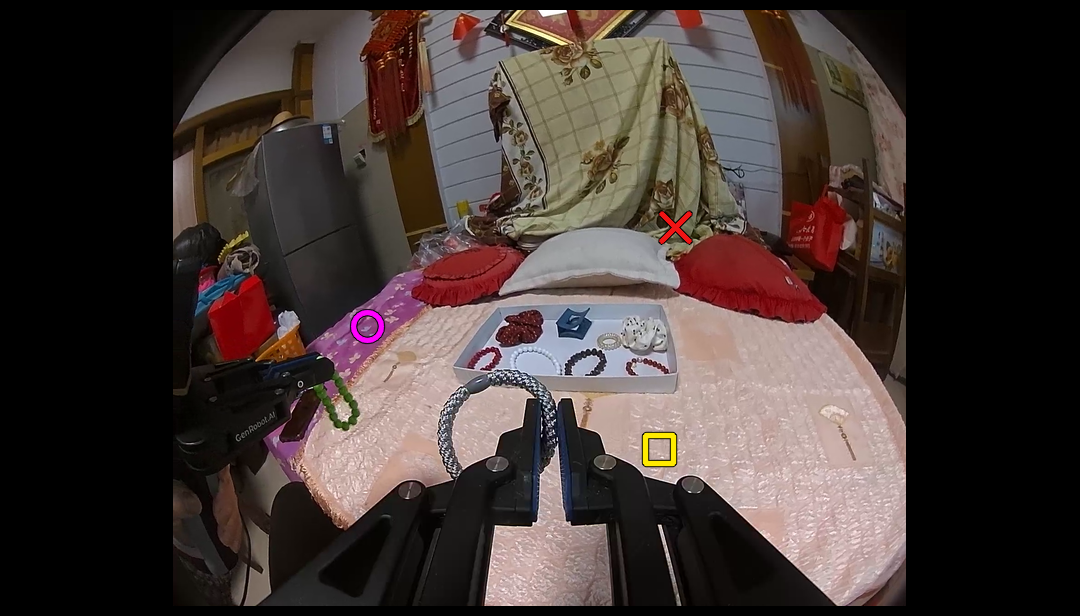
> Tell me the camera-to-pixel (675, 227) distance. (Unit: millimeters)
994 mm.
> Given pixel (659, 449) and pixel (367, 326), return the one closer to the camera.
Pixel (659, 449).
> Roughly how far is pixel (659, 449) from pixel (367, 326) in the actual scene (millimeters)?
808 mm.
